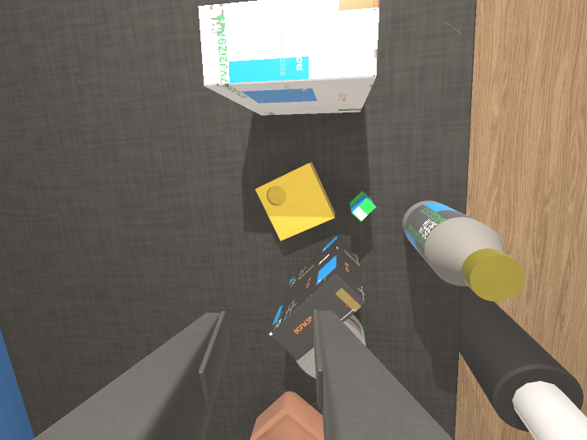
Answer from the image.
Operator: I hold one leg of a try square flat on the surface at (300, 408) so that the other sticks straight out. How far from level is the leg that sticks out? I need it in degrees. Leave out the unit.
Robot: 0
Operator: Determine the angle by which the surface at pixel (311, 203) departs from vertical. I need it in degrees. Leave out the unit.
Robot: 90
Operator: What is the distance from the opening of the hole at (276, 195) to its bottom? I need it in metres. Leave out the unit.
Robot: 0.007
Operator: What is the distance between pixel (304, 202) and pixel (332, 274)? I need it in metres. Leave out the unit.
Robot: 0.097
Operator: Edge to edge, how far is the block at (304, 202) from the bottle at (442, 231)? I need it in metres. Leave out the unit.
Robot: 0.074
